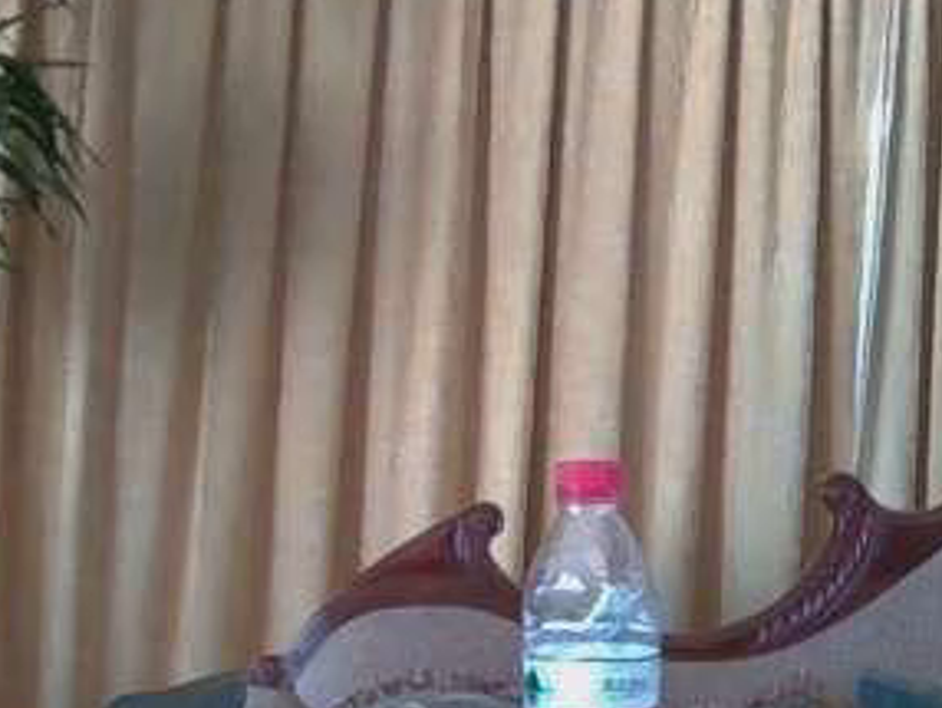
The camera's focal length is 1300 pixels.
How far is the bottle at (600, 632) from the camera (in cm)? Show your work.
Physical size ~ 6.2 cm
Edge pixels: (525, 632), (660, 632)
Apparent size = 660 - 525 = 135 px
Depth = focal length * physical size / apparent size = 1300 * 6.2 / 135 = 59.7 cm
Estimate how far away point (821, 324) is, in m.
2.553
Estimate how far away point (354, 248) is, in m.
2.603
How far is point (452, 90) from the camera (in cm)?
259.5
